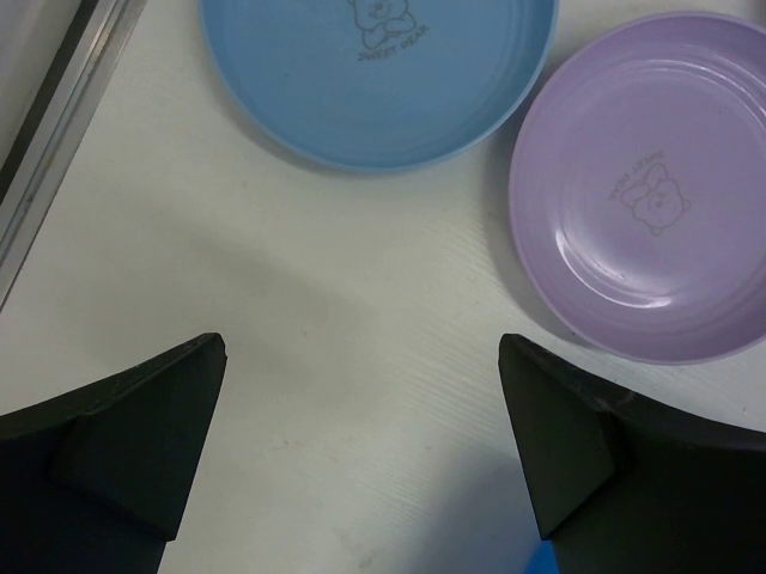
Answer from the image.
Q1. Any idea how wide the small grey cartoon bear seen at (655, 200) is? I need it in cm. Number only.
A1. 3.3

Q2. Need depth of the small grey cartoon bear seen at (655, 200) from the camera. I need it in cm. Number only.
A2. 28.5

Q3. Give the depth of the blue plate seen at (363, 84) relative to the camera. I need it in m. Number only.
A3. 0.278

